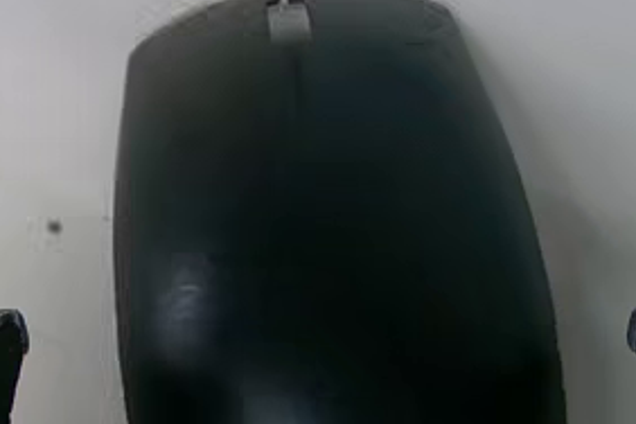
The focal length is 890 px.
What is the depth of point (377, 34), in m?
0.130
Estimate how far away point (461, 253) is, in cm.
10.7
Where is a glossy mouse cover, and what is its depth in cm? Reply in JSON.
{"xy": [346, 395], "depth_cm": 9.9}
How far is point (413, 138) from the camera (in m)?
0.116
